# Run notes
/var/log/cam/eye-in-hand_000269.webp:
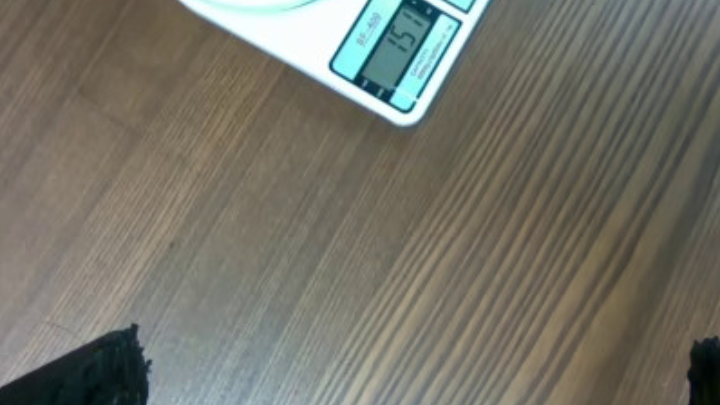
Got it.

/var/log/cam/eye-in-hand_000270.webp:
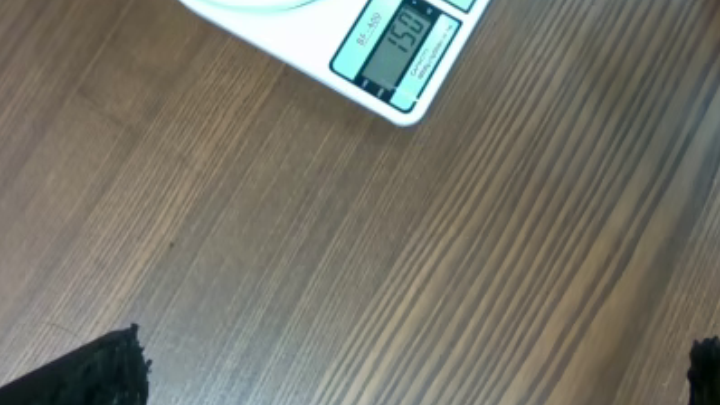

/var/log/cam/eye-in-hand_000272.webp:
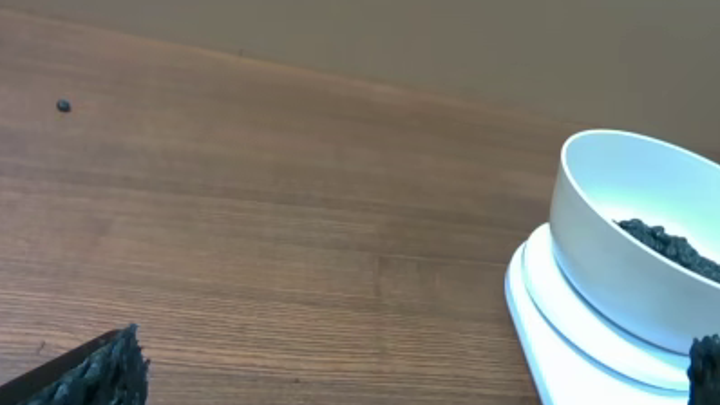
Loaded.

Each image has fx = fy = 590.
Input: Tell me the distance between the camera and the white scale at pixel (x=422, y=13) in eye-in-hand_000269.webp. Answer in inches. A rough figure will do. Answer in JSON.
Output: {"value_in": 14}
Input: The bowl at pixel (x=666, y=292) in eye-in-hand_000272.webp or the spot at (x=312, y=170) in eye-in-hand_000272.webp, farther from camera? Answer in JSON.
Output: {"value": "spot at (x=312, y=170) in eye-in-hand_000272.webp"}
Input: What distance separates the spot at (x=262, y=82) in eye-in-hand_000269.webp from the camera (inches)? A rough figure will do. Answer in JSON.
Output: {"value_in": 14}
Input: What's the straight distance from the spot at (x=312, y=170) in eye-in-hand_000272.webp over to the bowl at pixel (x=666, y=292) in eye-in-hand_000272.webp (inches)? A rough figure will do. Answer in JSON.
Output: {"value_in": 11}
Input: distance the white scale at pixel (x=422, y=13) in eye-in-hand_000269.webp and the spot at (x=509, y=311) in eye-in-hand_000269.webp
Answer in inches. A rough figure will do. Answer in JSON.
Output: {"value_in": 7}
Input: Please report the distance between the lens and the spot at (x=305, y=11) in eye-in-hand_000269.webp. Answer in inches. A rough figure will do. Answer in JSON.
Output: {"value_in": 13}
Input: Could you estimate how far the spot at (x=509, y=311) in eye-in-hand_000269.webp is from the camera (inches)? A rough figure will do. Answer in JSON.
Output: {"value_in": 13}
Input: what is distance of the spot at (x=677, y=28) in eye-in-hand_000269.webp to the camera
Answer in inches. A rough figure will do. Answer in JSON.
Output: {"value_in": 14}
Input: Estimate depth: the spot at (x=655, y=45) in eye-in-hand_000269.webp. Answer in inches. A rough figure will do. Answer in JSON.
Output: {"value_in": 14}
